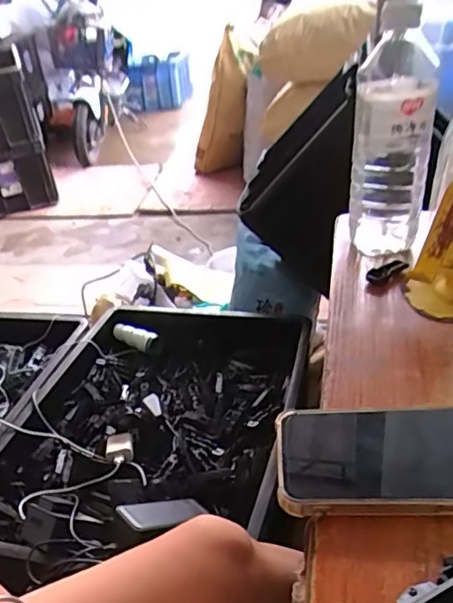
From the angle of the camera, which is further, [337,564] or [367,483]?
[367,483]

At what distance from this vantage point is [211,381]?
99.4 cm

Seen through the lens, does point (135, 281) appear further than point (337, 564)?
Yes

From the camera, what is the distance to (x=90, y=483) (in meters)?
0.78

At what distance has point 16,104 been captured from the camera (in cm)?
256.2

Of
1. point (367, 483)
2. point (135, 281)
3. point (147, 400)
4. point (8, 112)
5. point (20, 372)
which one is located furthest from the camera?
point (8, 112)

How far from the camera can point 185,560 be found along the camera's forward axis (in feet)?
1.24

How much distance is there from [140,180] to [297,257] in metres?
2.00

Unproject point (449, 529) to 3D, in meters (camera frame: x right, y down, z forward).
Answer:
(0.118, 0.122, 0.295)

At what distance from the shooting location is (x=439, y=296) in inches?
19.81

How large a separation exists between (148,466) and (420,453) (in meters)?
0.55

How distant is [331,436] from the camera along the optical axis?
1.141 feet

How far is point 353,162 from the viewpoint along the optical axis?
579 millimetres

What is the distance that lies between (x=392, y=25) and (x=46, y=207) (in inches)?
94.57

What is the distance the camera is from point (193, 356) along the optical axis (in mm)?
1097

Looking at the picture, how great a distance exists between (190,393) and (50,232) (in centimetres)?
175.4

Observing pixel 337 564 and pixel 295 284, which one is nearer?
pixel 337 564

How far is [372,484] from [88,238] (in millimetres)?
2243

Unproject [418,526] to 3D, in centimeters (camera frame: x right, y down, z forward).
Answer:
(10.3, 12.1, 29.7)

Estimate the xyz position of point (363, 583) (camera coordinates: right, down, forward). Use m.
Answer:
(0.068, 0.140, 0.269)

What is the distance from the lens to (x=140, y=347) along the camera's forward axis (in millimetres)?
1072

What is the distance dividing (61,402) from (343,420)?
2.264 ft

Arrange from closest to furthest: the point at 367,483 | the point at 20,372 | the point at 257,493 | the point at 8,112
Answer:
the point at 367,483
the point at 257,493
the point at 20,372
the point at 8,112
